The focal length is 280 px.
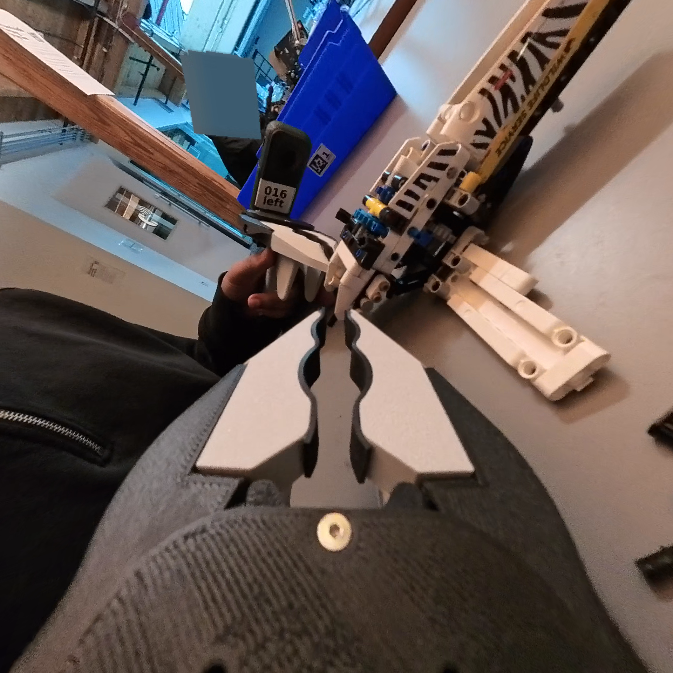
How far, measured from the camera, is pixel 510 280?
12.8cm

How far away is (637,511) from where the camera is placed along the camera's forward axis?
0.080 meters

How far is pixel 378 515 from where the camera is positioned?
5.2 centimetres

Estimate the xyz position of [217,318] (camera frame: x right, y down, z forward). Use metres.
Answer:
(-0.146, -0.023, 0.347)

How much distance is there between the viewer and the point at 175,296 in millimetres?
3937

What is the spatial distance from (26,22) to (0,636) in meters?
6.083

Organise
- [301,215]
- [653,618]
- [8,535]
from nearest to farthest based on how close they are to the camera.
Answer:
[653,618], [8,535], [301,215]

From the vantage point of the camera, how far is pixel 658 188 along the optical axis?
0.109 metres

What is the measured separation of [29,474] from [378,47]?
2.690 feet

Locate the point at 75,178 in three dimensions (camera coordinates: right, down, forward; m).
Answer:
(-3.427, -2.074, 3.708)

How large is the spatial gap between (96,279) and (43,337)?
4298mm

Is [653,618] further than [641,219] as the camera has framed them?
No

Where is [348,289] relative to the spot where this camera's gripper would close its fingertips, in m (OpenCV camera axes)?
(0.007, -0.014, 0.017)

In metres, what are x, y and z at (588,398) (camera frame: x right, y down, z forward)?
(0.088, 0.022, 0.099)

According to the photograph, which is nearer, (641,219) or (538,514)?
(538,514)

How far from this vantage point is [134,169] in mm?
4511

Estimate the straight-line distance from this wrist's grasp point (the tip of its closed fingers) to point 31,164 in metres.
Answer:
5.533

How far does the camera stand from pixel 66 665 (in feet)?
0.123

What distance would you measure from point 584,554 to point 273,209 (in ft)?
1.125

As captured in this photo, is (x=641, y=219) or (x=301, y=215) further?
(x=301, y=215)

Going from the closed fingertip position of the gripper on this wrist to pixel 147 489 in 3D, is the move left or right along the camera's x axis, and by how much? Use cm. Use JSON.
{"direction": "left", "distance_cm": 4.0}

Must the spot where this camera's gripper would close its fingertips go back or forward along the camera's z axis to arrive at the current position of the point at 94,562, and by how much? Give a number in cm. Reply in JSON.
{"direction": "back", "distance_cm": 10.3}

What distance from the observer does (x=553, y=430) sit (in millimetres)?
102

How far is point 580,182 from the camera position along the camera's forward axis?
0.134 m

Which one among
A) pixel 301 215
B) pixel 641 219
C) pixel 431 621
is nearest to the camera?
pixel 431 621

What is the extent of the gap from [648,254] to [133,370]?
0.357 meters

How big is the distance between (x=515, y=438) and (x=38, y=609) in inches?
10.07
